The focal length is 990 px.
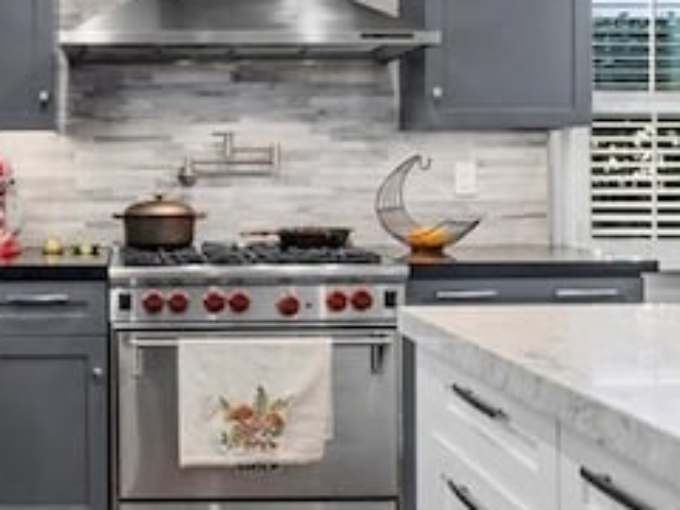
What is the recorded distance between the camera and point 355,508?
337 cm

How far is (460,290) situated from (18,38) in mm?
1741

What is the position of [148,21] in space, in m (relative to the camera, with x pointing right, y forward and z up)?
(-0.65, 3.34, 0.81)

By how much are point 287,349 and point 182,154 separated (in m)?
1.03

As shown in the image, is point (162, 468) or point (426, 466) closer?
point (426, 466)

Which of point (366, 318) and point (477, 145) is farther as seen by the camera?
point (477, 145)

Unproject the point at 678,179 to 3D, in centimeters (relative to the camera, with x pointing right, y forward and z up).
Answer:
(129, 431, 31)

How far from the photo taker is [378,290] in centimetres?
333

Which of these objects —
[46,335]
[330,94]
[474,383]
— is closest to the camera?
[474,383]

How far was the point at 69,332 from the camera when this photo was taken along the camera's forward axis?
3.12 metres

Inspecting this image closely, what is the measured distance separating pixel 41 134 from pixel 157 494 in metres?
1.44

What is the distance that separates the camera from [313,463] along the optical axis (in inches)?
130

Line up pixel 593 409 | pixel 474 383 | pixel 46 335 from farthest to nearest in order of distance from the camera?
pixel 46 335, pixel 474 383, pixel 593 409

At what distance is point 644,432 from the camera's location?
1.13 m

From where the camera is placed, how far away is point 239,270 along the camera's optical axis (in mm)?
3194

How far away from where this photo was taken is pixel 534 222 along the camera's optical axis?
13.8 ft

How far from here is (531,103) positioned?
12.6 feet

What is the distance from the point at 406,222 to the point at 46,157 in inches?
55.6

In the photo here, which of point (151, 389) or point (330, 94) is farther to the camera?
point (330, 94)

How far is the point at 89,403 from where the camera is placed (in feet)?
10.4

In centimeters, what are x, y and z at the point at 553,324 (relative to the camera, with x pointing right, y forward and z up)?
(35, 184, -11)

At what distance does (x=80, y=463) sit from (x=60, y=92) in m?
1.35

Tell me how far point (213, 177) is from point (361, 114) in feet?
2.07
